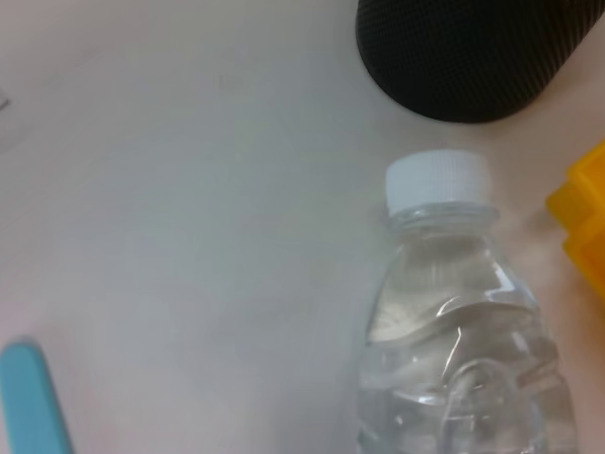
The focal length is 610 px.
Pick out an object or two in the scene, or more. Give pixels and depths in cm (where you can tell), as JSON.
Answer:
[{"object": "scissor blade", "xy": [32, 404], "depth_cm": 19.8}, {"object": "pen holder", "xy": [471, 39], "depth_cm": 18.2}, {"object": "bottle", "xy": [452, 332]}]

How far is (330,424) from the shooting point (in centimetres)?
20.1

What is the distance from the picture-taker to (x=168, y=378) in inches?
8.05

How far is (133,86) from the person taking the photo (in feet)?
0.762

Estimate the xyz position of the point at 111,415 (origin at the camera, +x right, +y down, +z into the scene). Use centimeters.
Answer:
(-6.2, 6.1, 20.1)

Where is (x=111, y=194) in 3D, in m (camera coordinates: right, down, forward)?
(-0.068, -0.012, 0.221)

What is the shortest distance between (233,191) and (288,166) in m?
0.022

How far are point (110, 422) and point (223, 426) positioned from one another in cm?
3.6

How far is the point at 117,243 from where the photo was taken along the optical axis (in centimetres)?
21.6

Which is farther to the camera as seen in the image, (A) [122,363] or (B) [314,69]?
(B) [314,69]

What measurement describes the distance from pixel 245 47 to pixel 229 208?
0.065 metres

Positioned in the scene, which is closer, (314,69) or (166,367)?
(166,367)

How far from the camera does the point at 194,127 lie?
0.749 feet

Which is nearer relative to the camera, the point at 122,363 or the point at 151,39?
the point at 122,363

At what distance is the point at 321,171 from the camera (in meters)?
0.224

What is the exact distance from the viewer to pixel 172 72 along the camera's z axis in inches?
9.21

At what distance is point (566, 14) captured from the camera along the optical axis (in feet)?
0.558

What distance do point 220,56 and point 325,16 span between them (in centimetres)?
4.4
